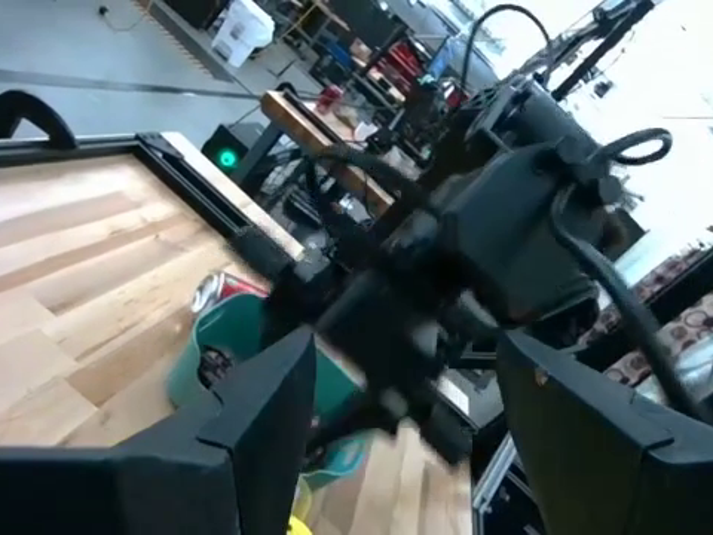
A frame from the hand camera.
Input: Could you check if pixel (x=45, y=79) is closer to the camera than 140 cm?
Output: no
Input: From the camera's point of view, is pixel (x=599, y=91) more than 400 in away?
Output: no
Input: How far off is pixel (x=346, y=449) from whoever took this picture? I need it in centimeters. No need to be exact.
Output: about 48 cm
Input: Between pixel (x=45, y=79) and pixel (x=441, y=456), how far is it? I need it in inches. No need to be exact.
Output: about 116 in
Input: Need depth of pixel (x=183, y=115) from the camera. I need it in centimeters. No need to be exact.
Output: about 338 cm
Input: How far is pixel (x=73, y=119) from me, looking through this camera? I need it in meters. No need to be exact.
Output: about 2.39 m
